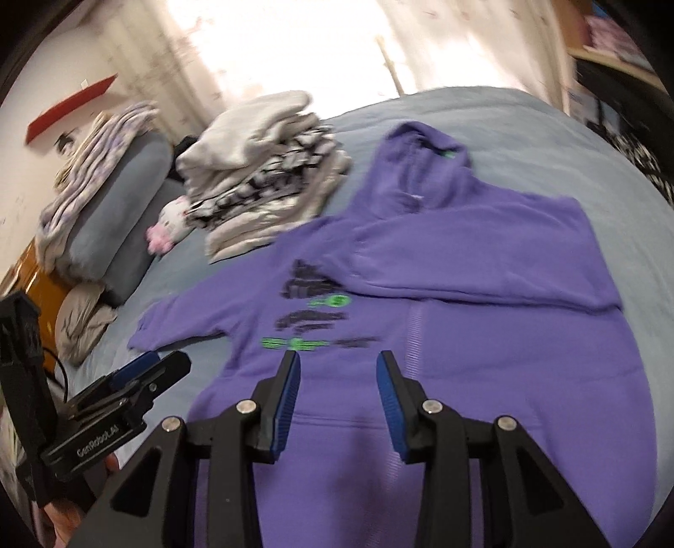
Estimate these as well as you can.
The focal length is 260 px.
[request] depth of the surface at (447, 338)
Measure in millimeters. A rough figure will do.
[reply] 226 mm
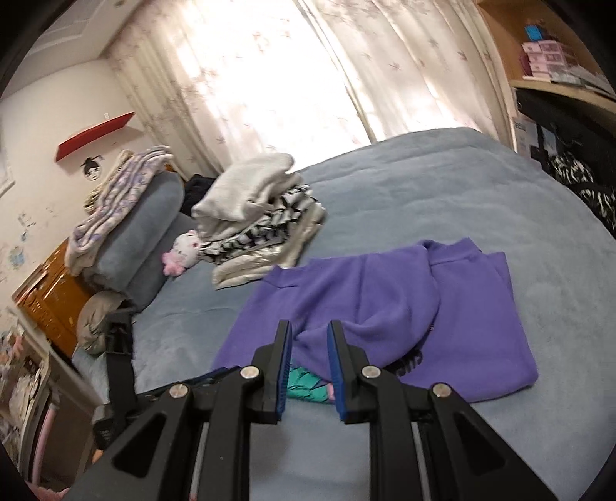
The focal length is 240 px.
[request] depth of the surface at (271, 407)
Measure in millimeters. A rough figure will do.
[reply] 62 mm
